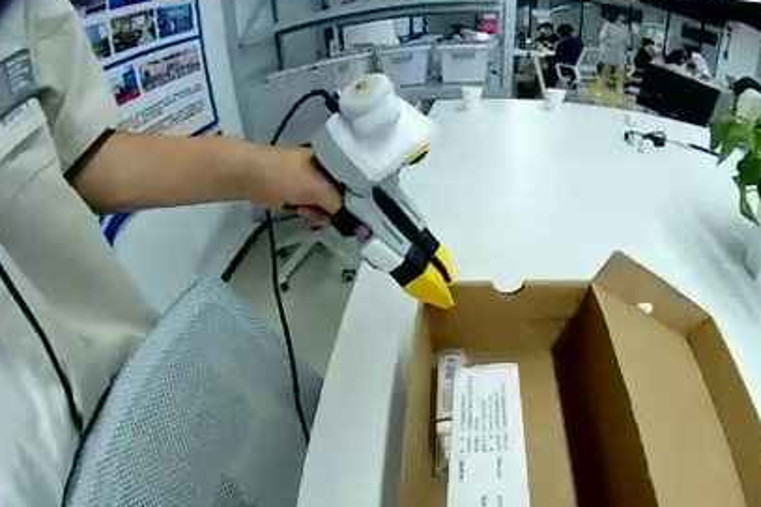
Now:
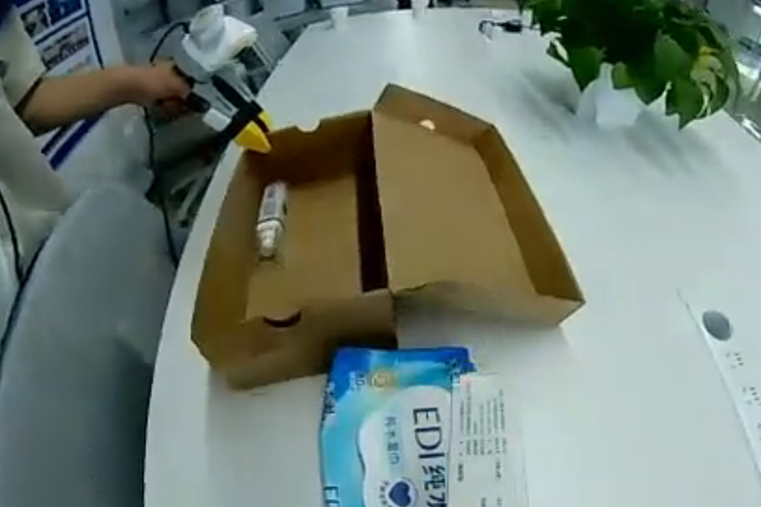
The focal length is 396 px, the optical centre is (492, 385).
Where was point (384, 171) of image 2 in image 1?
[638, 411]
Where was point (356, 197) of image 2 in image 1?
[557, 388]
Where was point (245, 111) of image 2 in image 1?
[420, 247]
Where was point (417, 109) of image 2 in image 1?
[638, 287]
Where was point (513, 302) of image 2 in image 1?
out of view
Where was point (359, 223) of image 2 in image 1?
[567, 437]
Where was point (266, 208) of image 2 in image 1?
[445, 397]
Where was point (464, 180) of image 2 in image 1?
[693, 401]
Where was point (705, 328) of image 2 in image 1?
out of view
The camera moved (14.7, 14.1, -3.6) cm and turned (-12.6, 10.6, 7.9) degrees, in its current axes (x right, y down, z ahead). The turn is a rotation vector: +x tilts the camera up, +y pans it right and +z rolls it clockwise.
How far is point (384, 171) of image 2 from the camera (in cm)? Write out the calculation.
Match in image 1: (638, 411)
Lens distortion: too large to triangulate
Depth by eye ≈ 30.8 cm
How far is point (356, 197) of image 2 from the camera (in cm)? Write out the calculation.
Match in image 1: (557, 388)
Lens distortion: too large to triangulate
Depth by eye ≈ 40.7 cm
